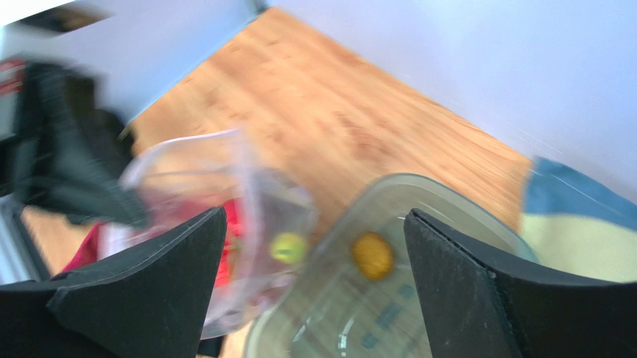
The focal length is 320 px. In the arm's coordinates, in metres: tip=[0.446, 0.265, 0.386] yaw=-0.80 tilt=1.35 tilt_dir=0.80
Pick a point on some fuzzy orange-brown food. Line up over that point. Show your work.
Fuzzy orange-brown food: pixel (372, 252)
Where the gripper would land: (352, 299)
Offset right in the picture ≈ 0.035 m
Offset up in the picture ≈ 0.057 m
Picture right, in the arm's axes = (cos(yaw), sin(yaw)) = (cos(-0.80), sin(-0.80)) = (0.697, -0.717)
Picture up, in the arm's axes = (-sin(yaw), cos(yaw)) = (0.717, 0.697)
Move = offset right × picture right + offset up × picture up = 0.035 × (0.697, -0.717) + 0.057 × (0.717, 0.697) = (0.065, 0.015) m
Goal = tip + move = (0.446, 0.265) + (0.065, 0.015) = (0.511, 0.280) m
Distance to move = √(0.065² + 0.015²) = 0.067 m
Already lined up (within 0.02 m)? 0.067 ≥ 0.02, so no
